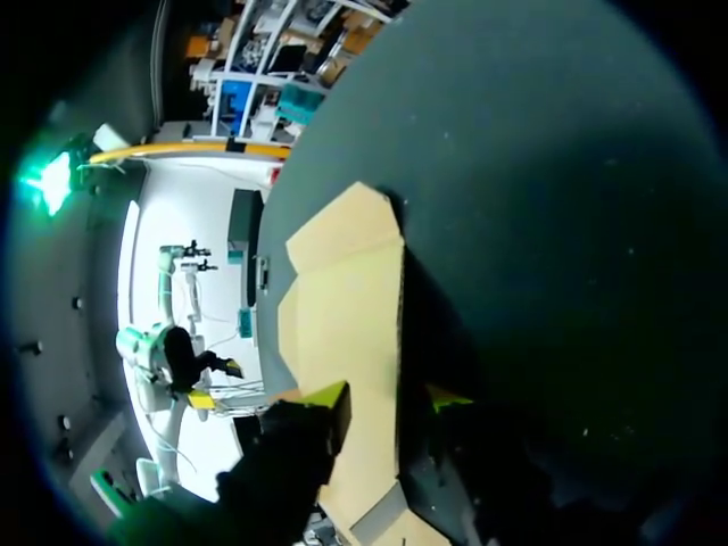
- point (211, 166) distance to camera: 238.7 centimetres.
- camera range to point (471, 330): 8.9 centimetres.
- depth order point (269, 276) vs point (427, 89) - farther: Point (269, 276).
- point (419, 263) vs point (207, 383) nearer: Point (419, 263).
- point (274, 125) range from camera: 228.3 centimetres.
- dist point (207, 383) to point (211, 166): 288.0 centimetres.
